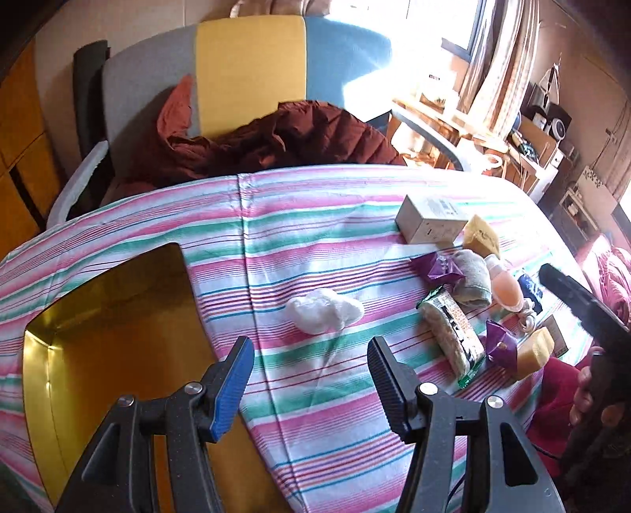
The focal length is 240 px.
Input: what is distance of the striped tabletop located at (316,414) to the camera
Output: 18.5 cm
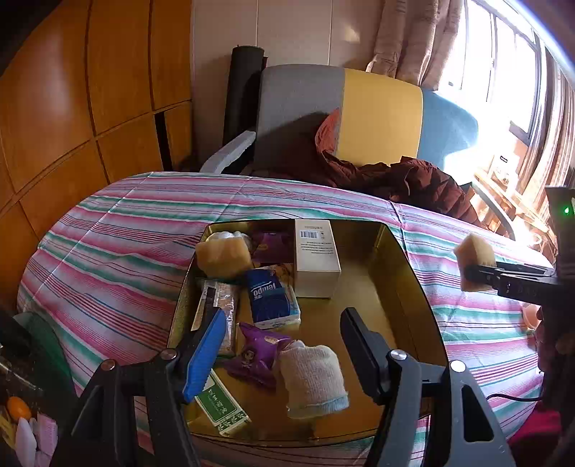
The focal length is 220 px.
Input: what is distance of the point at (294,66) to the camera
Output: 74.9 cm
